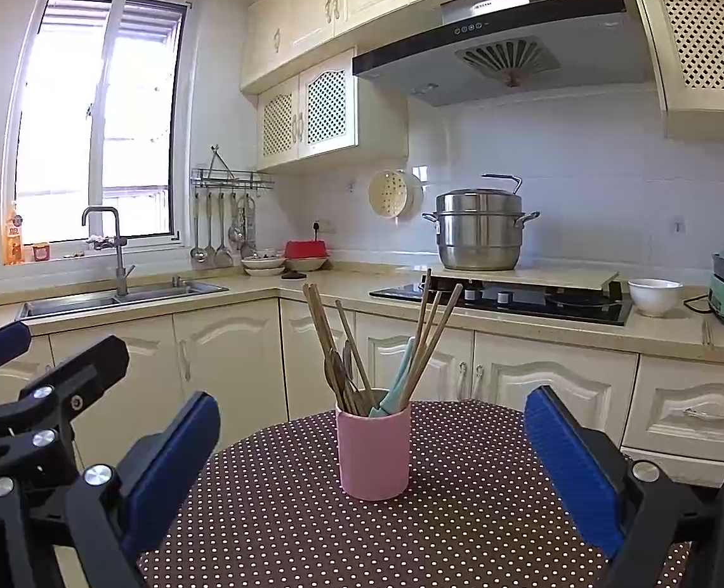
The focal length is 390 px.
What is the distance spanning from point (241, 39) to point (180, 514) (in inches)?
84.38

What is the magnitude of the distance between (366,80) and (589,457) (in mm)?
1580

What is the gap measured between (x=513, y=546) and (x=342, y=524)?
6.64 inches

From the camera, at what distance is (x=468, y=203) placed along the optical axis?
42.41 inches

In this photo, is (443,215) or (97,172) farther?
(97,172)

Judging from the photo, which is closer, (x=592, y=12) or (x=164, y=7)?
(x=592, y=12)

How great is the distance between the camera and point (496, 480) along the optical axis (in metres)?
0.400

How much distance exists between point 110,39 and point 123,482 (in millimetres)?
2085

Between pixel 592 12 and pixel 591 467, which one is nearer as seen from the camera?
pixel 591 467

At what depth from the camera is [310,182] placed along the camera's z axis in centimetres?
207.8

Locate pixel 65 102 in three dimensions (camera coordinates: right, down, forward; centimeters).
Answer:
(-134.6, -84.2, 121.4)

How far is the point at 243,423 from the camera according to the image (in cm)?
136.8

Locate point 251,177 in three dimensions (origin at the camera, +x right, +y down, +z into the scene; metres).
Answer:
(-0.568, -0.594, 1.886)

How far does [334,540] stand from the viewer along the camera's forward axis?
0.320 m

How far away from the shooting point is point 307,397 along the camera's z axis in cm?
140.6

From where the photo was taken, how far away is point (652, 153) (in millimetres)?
926

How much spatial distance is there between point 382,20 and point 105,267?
146.6cm

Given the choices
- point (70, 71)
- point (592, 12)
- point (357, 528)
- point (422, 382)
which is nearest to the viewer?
point (357, 528)

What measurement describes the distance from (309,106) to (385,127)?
362 millimetres

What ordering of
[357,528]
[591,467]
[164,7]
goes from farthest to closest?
1. [164,7]
2. [357,528]
3. [591,467]

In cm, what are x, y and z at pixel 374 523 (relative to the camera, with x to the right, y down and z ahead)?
(1.1, 23.1, 34.4)

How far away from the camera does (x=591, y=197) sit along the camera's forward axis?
1111 mm

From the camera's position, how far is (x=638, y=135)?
94.7 centimetres
